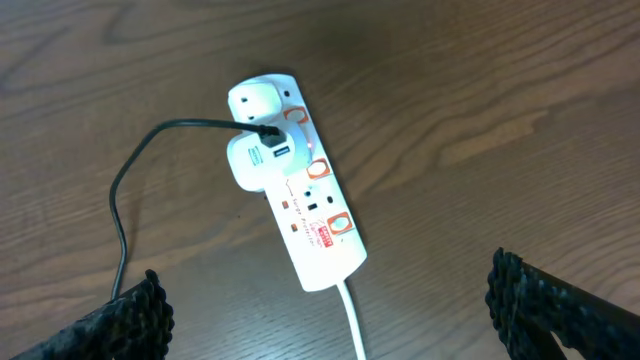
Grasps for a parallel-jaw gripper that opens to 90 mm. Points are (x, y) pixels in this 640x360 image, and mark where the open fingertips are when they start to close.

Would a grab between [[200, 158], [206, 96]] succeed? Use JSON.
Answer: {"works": true}

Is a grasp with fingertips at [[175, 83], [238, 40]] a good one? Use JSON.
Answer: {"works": false, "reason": "misses"}

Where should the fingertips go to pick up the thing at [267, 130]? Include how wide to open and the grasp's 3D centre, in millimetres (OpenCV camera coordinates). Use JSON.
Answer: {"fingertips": [[196, 108], [221, 151]], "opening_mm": 41, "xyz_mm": [-83, -38, 250]}

